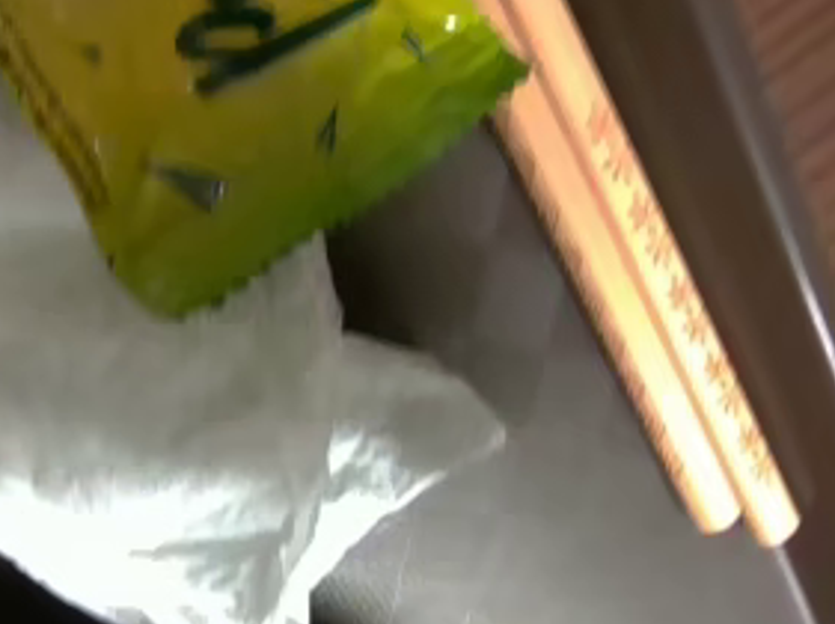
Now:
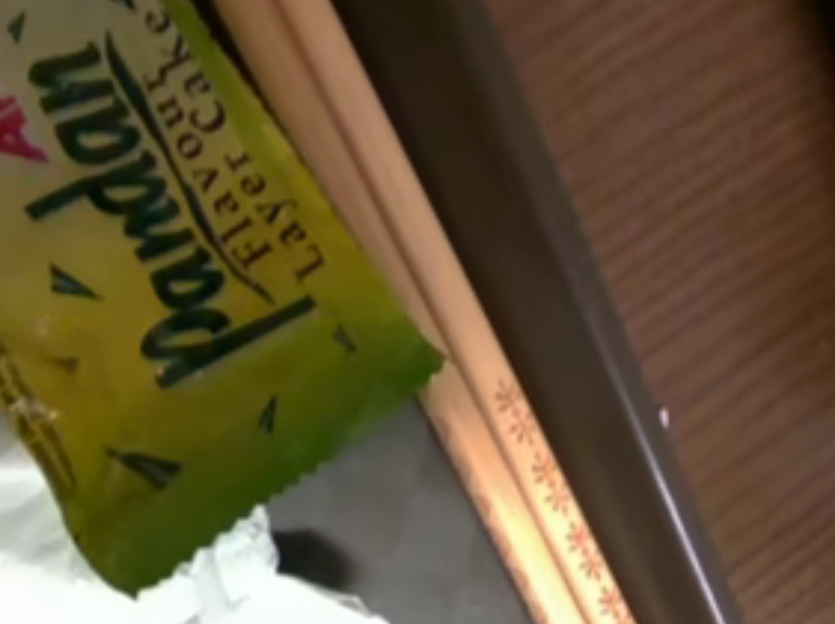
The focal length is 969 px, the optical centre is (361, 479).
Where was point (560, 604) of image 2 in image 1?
[659, 372]
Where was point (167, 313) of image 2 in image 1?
[205, 5]
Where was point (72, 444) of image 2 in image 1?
[100, 149]
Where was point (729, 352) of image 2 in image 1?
out of view
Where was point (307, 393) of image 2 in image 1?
[372, 105]
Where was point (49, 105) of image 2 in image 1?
out of view
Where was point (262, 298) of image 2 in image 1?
out of view
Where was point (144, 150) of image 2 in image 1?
out of view
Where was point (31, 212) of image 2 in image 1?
out of view
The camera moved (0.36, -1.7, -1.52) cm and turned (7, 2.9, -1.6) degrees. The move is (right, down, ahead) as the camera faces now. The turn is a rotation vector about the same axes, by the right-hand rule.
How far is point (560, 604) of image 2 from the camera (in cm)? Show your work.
In image 1: (659, 372)
Lens distortion: small
Without the rotation = (659, 372) rotated by (-7, -2.9, 1.6) degrees = (606, 499)
Parallax in y = 499 - 604 = -105 px
Pixels from centre = 499 - 479 = 20 px
Depth = (focal length * move down - pixels from centre * move ahead) / parallax = (969 * (-1.7) - 20 * (-1.52)) / (-105) = (-1647.3 - (-30.4)) / (-105) = -1616.9 / (-105) = 15.4 cm
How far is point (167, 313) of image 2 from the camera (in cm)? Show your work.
In image 1: (205, 5)
Lens distortion: small
Without the rotation = (205, 5) rotated by (-7, -2.9, 1.6) degrees = (175, 136)
Parallax in y = 136 - 313 = -177 px
Pixels from centre = 136 - 479 = -343 px
Depth = (focal length * move down - pixels from centre * move ahead) / parallax = (969 * (-1.7) - (-343) * (-1.52)) / (-177) = (-1647.3 - 521.36) / (-177) = -2168.66 / (-177) = 12.3 cm
